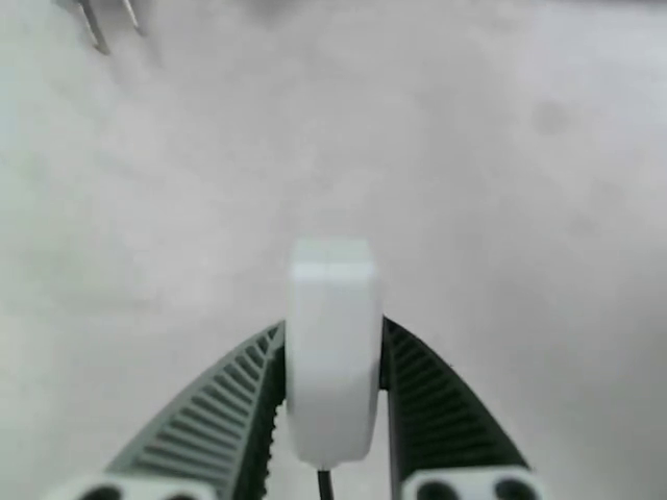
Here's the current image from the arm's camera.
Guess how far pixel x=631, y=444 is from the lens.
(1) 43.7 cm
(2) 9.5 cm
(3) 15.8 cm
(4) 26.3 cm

3

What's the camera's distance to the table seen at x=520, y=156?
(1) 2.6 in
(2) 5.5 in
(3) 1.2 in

2

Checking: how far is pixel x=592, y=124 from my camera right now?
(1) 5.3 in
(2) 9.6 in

1

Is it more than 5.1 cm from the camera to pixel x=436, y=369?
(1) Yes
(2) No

1

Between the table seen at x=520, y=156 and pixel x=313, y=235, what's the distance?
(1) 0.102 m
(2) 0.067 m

2

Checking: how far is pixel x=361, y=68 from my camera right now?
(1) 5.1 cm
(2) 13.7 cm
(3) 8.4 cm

2

